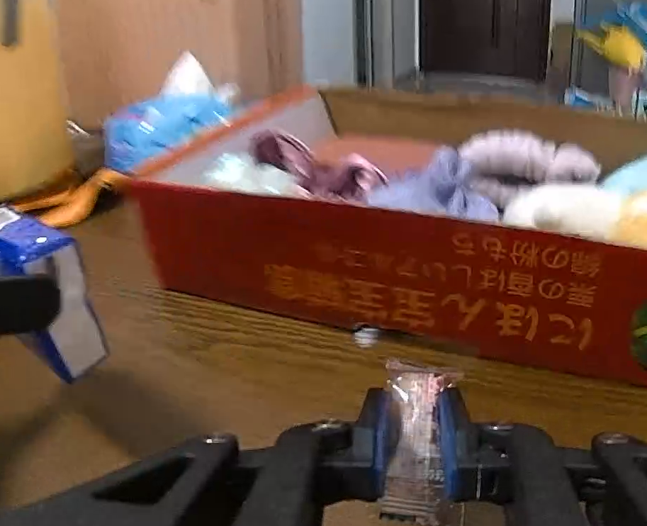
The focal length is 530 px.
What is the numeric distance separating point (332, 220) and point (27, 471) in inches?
6.99

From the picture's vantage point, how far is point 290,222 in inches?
9.28

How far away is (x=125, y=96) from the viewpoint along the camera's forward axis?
59.0 cm

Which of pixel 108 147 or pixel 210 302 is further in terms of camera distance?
pixel 108 147

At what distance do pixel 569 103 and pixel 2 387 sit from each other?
2.916m

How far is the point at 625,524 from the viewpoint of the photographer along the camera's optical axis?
61 mm

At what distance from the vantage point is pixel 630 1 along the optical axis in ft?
7.384

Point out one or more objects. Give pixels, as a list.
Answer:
- small clear-wrapped candy (419, 446)

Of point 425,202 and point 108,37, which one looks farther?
point 108,37

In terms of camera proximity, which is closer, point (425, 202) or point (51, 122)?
point (425, 202)

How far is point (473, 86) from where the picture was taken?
4.228m

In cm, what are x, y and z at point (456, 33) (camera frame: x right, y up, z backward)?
(114.2, 209.6, -436.0)

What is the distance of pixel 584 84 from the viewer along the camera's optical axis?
2.639 meters

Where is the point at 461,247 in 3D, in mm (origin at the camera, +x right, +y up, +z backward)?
(54, 6, -203)

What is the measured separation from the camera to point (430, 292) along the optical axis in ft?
0.729

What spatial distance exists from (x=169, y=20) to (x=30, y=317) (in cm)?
46.5

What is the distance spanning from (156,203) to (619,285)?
227 millimetres

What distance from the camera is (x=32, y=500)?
18.0cm
